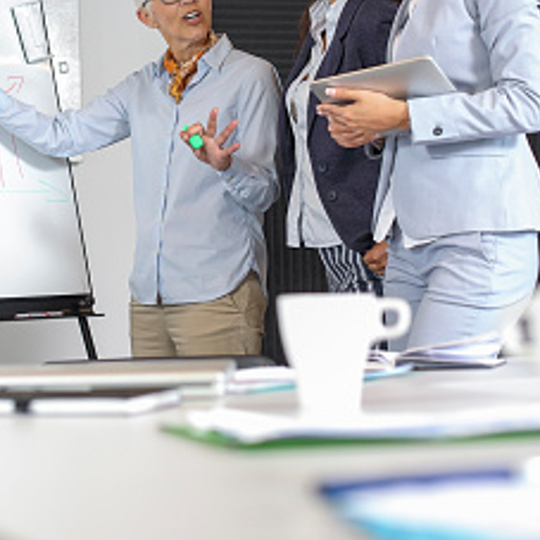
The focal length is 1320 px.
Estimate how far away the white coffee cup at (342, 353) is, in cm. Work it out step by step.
Edges: (277, 317), (411, 317)
Actual size ~ 10.9 cm
Size in pixels = 411 - 277 = 134 px
Distance = focal length * actual size / size in pixels = 1320 * 10.9 / 134 = 107.4 cm
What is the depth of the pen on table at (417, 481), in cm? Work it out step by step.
Edges: (317, 490), (515, 474)
Actual size ~ 10.4 cm
Size in pixels = sqrt((515 - 317)**2 + (490 - 474)**2) = 199 px
Distance = focal length * actual size / size in pixels = 1320 * 10.4 / 199 = 69.0 cm
